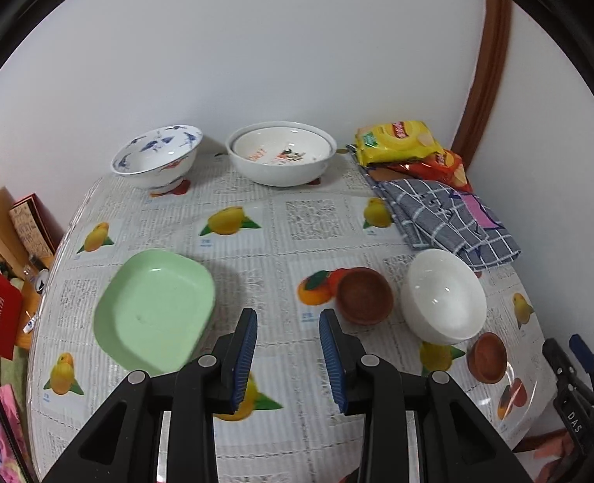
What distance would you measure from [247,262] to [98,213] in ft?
1.112

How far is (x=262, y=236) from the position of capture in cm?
34.2

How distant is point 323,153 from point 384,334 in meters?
0.337

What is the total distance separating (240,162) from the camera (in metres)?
0.363

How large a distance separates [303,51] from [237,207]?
34.6 cm

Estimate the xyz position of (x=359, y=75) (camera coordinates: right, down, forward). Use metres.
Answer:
(0.140, -0.366, 0.422)

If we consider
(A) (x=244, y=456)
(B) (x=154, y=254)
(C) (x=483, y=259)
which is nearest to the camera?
(A) (x=244, y=456)

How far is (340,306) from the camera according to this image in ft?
0.816

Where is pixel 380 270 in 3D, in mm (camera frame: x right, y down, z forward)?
(117, 39, 320)

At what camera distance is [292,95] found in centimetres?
44.2

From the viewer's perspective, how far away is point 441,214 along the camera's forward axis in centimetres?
37.1

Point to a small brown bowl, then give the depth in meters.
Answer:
(364, 295), 0.269 meters

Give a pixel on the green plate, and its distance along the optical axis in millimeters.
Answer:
(156, 306), 241 millimeters

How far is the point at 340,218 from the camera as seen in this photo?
0.383 m

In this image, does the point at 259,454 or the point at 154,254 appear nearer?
the point at 259,454

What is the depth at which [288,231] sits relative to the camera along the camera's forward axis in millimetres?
352

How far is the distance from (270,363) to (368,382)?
0.186 m

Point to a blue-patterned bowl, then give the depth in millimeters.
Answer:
[158, 155], 426 millimeters

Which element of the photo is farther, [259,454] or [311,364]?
[311,364]

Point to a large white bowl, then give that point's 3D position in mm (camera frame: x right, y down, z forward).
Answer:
(279, 155), at (-34, -177, 474)

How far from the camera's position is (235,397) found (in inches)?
2.53

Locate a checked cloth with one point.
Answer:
(446,218)
